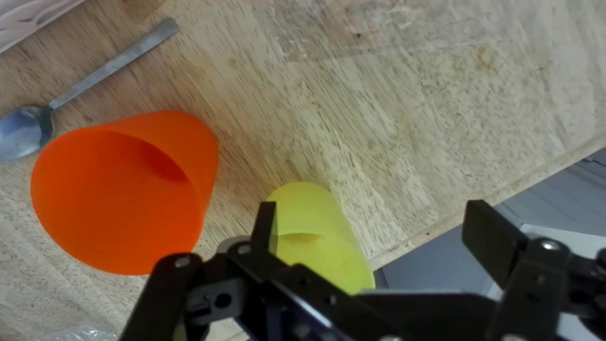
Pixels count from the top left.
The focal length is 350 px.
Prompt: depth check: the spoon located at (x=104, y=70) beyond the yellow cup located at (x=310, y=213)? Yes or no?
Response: yes

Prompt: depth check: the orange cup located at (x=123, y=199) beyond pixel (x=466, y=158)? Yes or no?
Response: no

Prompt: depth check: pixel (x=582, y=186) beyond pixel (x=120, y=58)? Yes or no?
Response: yes

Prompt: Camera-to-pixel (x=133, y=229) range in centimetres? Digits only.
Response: 19.2

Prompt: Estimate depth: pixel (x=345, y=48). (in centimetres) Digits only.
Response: 21.3

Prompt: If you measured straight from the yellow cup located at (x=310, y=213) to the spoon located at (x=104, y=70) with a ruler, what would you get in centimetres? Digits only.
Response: 15.5

